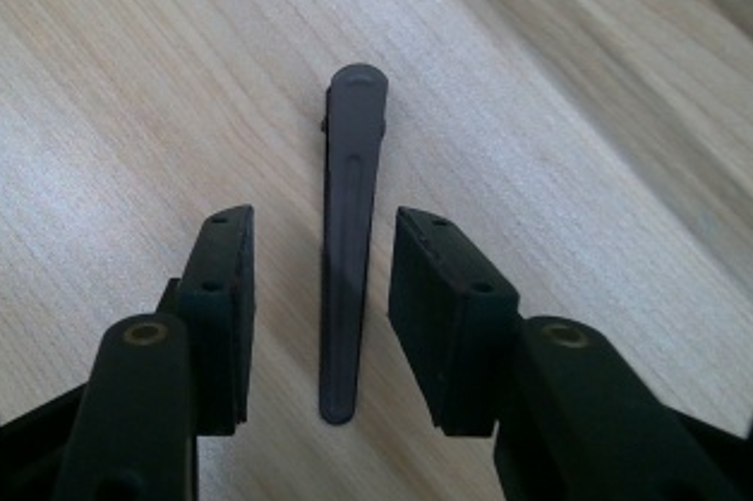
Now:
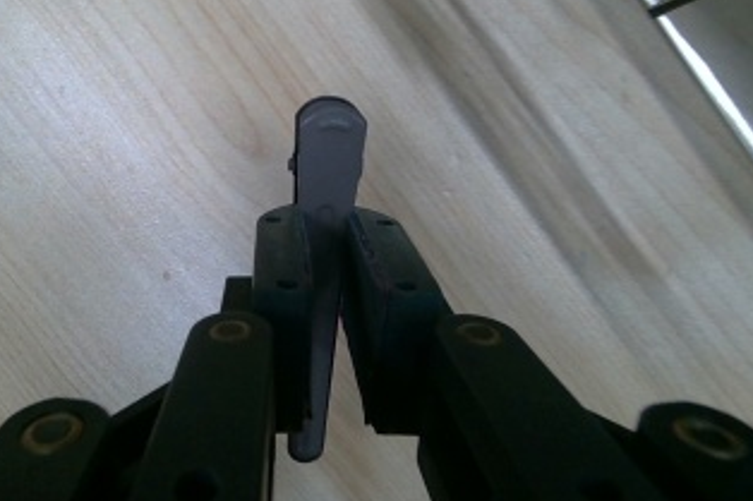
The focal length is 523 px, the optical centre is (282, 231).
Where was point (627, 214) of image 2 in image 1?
[748, 173]
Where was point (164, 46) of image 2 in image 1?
[229, 17]
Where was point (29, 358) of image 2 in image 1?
[66, 366]
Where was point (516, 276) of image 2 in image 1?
[632, 248]
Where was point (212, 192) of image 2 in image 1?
[281, 165]
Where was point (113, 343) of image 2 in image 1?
hidden
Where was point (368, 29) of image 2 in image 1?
out of view
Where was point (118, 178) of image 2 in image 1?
[178, 153]
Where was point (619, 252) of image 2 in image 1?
[748, 216]
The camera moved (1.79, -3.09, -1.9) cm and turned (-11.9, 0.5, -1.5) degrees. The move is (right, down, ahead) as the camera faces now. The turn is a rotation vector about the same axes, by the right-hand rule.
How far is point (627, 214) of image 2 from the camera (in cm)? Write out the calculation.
In image 1: (748, 173)
Lens distortion: small
With the camera's turn undone = (748, 173) rotated by (11.9, -0.5, 1.5) degrees = (763, 73)
Parallax in y = 73 - 214 = -141 px
Pixels from centre = 73 - 231 = -158 px
Depth = (focal length × move down - pixels from centre × move ahead) / parallax = (523 × (-3.09) - (-158) × (-1.9)) / (-141) = (-1616.07 - 300.2) / (-141) = -1916.27 / (-141) = 13.6 cm
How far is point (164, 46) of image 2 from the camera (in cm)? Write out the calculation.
In image 1: (229, 17)
Lens distortion: small
With the camera's turn undone = (229, 17) rotated by (11.9, -0.5, 1.5) degrees = (226, -126)
Parallax in y = -126 - 46 = -172 px
Pixels from centre = -126 - 231 = -357 px
Depth = (focal length × move down - pixels from centre × move ahead) / parallax = (523 × (-3.09) - (-357) × (-1.9)) / (-172) = (-1616.07 - 678.3) / (-172) = -2294.37 / (-172) = 13.3 cm
